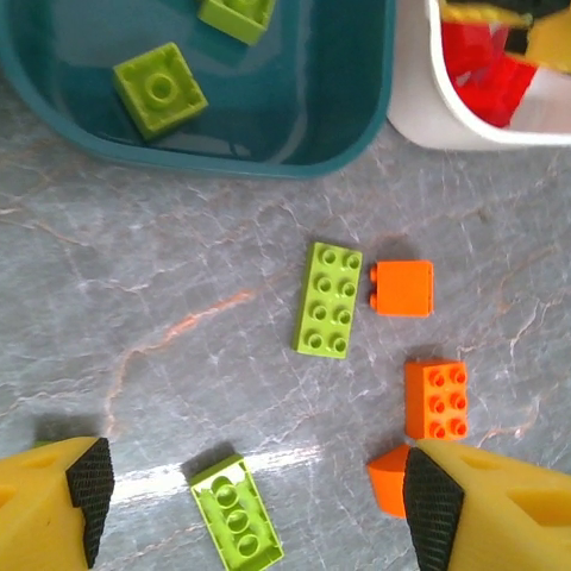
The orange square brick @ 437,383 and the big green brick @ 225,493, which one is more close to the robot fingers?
The big green brick

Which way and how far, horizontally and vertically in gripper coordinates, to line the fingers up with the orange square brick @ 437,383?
Right 10.9 cm / down 10.5 cm

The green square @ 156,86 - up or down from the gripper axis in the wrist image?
Up

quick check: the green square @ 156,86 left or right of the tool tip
Left

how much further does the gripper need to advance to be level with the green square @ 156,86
Around 17.0 cm

